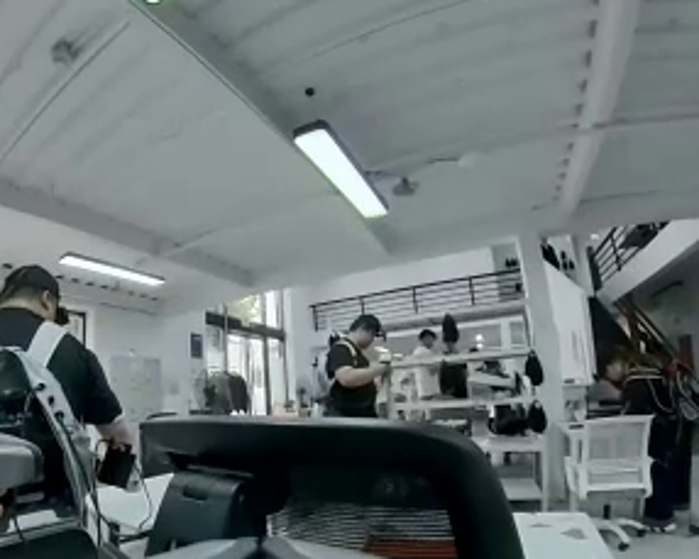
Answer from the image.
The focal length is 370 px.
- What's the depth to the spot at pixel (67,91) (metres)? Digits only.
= 1.656
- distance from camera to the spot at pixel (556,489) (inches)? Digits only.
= 116.3
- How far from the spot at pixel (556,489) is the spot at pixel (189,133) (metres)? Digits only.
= 4.198
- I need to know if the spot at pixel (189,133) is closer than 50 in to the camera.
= No.
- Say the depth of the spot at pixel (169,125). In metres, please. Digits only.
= 2.172
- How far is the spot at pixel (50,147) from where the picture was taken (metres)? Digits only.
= 1.984
